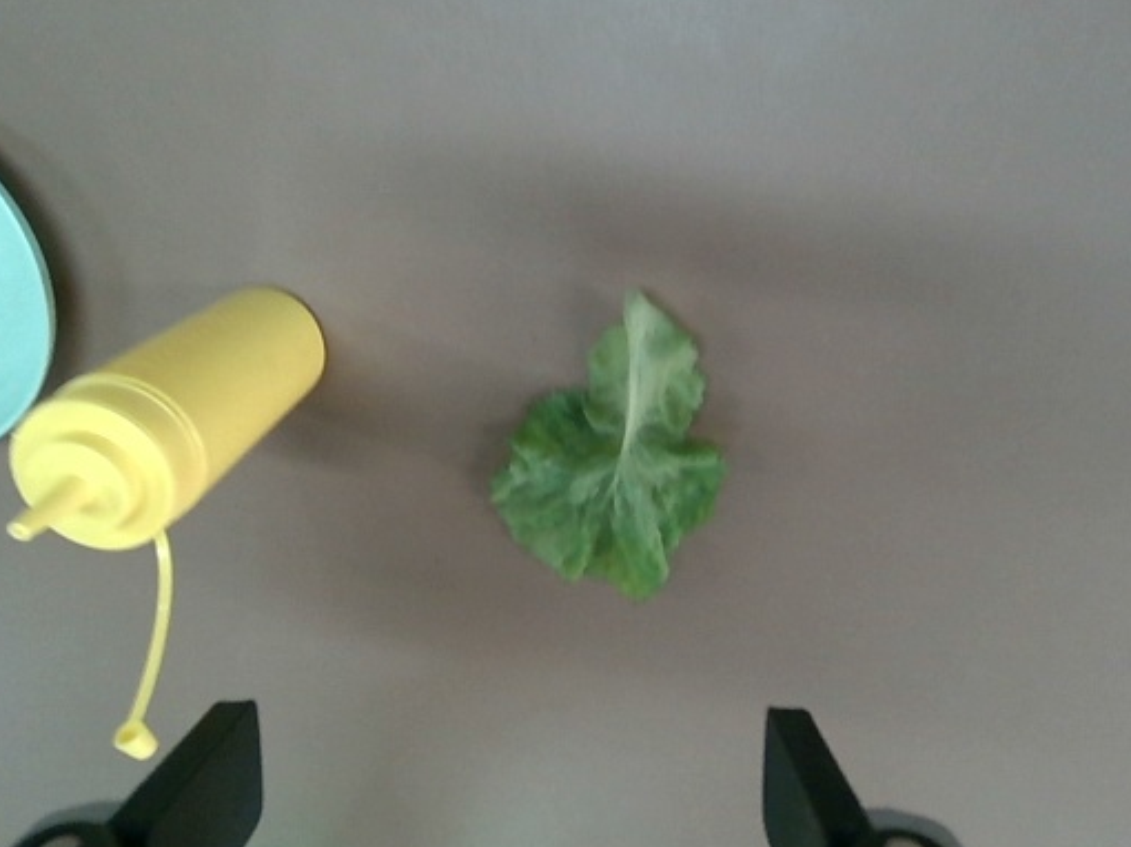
In the depth comparison of the green lettuce leaf and the yellow squeeze bottle at pixel [120, 453], the closer one is the yellow squeeze bottle.
Measured across, the green lettuce leaf comes to 10.8 centimetres.
